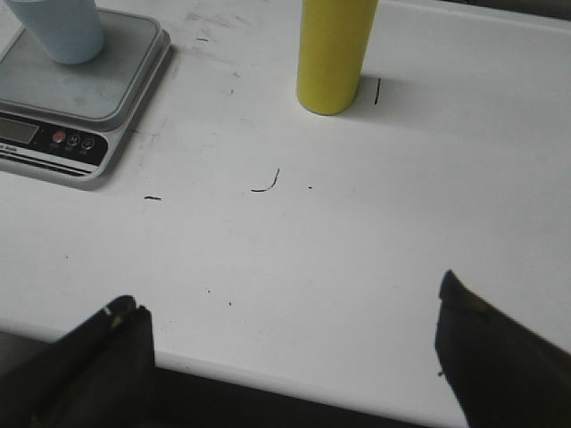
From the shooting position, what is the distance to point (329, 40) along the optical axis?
1.223 feet

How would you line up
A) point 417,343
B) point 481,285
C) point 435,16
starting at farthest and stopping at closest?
point 435,16 > point 481,285 > point 417,343

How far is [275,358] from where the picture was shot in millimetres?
346

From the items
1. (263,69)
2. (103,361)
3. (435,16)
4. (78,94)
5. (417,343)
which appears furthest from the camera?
(435,16)

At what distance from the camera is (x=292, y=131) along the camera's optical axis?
0.45 meters

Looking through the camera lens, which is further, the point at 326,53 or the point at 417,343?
the point at 326,53

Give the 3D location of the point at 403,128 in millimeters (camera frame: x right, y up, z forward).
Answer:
(126, 78, 459)

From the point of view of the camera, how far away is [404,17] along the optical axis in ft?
1.77

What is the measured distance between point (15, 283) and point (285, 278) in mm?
225

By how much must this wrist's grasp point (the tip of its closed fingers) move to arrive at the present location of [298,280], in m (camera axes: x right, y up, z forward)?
(0.010, -0.034, 0.261)

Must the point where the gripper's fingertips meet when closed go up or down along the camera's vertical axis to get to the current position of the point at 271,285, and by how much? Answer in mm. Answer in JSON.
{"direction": "down", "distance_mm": 38}

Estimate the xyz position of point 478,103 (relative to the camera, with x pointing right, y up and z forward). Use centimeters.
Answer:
(21.1, 10.7, 47.7)

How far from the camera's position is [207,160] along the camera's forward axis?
43.4cm

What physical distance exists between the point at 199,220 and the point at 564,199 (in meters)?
0.35

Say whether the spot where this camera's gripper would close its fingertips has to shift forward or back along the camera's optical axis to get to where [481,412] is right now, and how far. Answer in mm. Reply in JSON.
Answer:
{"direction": "back", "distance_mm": 23}

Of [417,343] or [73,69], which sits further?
[73,69]

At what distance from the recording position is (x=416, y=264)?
0.39 metres

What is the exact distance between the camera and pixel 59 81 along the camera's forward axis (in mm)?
427

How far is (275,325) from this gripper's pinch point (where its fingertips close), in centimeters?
25.2

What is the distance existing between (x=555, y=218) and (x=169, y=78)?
1.354 ft

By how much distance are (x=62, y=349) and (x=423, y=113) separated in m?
0.45

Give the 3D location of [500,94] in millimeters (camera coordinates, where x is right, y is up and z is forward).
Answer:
(237, 119, 483)

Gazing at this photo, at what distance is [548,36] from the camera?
0.53 metres

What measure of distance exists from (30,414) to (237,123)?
0.41m

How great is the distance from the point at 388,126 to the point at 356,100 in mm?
46

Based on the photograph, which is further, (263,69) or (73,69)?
(263,69)

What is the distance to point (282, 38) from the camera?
517 millimetres
